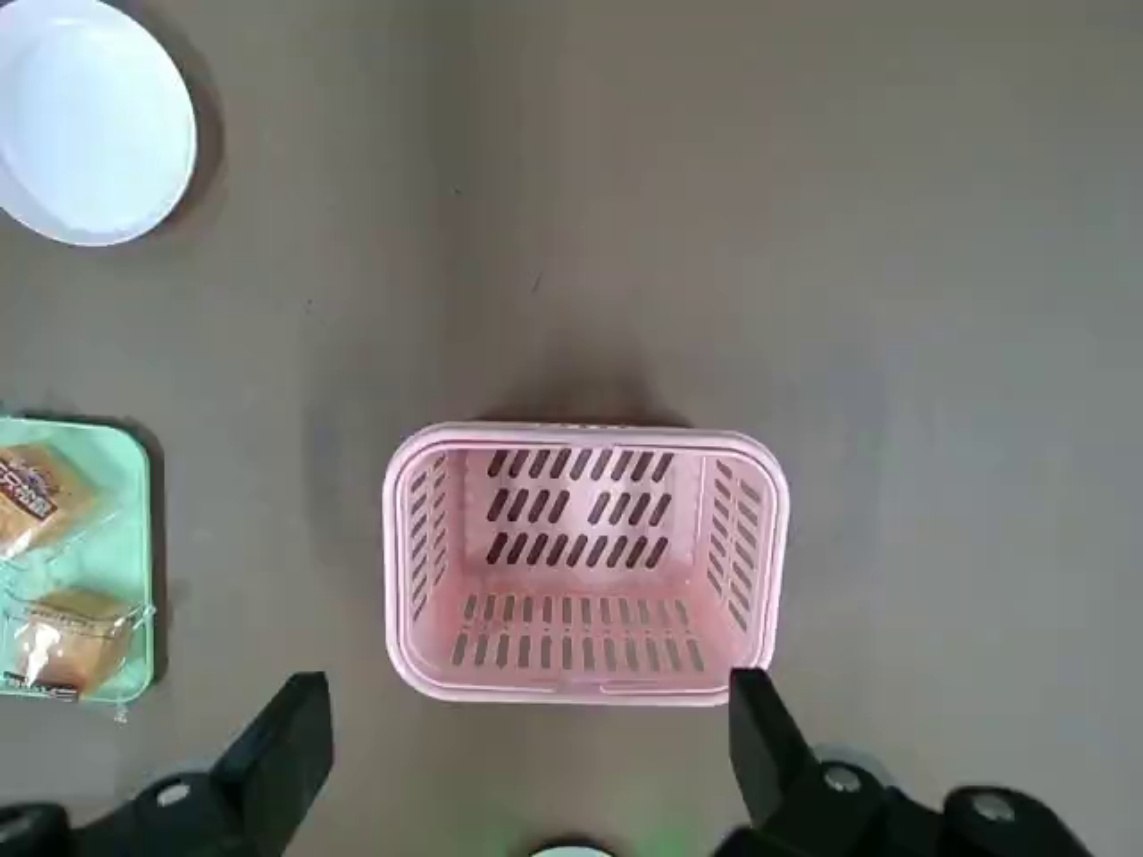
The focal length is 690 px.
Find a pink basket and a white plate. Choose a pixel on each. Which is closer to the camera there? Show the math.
Pink basket: pixel (574, 563), depth: about 63.5 cm
White plate: pixel (97, 115), depth: about 54.8 cm
Compare the depths: 54.8 < 63.5
Answer: white plate
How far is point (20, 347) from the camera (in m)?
0.592
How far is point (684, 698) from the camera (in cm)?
49.6
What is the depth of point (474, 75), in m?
0.551
